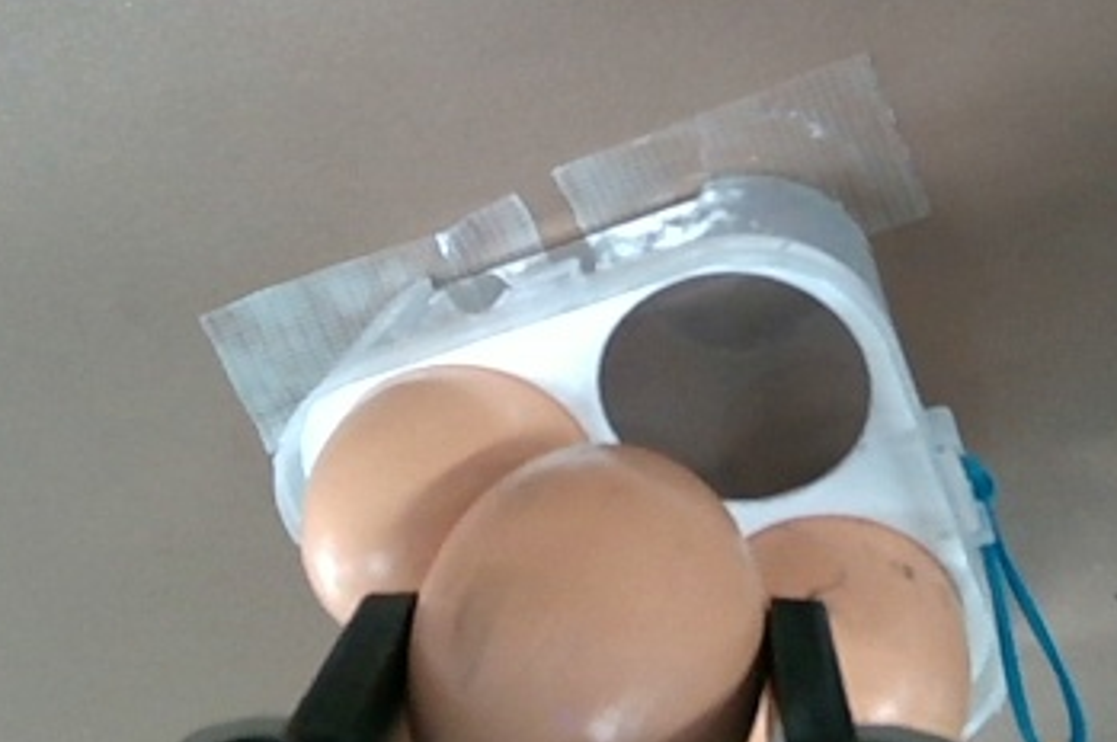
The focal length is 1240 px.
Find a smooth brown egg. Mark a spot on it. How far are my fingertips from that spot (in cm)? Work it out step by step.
Where the fingertips would meet: at (598, 666), depth ≈ 16.4 cm
Smooth brown egg: at (897, 612), depth ≈ 18.1 cm
Forward = object depth - fingertip depth = 18.1 - 16.4 = 1.7 cm
Right of the fingertips ≈ 4.3 cm
Down from the fingertips ≈ -0.2 cm
Distance = √(forward² + right² + down²) = √(1.7² + 4.3² + (-0.2)²) = 4.6 cm
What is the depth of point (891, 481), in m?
0.191
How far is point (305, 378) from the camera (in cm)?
23.5
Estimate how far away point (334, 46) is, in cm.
21.0
